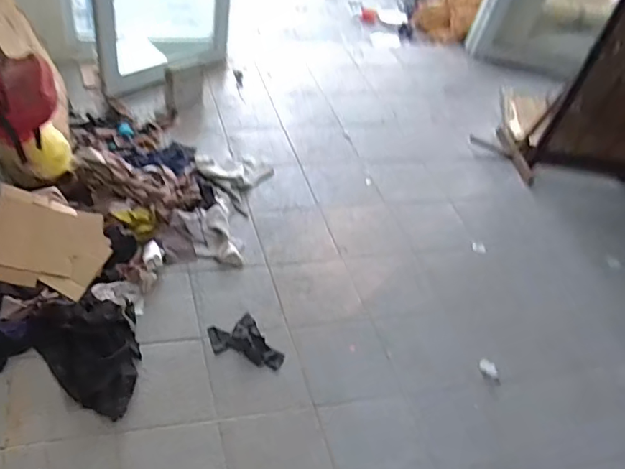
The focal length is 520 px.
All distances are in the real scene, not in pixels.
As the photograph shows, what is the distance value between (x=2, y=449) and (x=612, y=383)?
5.809 ft

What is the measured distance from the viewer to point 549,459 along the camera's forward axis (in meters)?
1.487

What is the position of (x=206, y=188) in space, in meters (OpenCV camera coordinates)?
(-0.414, -0.174, 2.013)

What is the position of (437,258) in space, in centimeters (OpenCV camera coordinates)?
(42.9, 9.4, 197.4)

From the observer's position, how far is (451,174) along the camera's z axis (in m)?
2.337

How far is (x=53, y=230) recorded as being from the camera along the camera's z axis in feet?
5.249

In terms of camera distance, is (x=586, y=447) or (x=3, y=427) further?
(x=586, y=447)

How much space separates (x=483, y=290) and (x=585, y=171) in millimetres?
839

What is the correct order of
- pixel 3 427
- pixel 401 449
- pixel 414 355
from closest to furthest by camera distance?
pixel 3 427 → pixel 401 449 → pixel 414 355

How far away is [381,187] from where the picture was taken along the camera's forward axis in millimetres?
2252

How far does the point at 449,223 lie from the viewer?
6.846ft

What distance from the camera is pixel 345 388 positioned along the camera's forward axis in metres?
1.556

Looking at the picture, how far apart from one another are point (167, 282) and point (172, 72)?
42.86 inches

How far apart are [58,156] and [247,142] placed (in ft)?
2.759

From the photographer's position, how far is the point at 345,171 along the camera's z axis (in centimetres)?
229.7

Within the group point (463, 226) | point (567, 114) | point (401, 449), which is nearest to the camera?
point (401, 449)

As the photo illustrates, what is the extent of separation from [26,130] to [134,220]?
0.444 m

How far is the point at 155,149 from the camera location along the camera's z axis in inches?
85.11

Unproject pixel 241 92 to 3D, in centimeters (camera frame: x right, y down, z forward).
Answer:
(-35.8, -67.6, 261.9)

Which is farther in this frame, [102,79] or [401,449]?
[102,79]

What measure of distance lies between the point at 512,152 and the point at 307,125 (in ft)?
2.933

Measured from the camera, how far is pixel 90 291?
1543 mm

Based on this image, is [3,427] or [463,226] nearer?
[3,427]
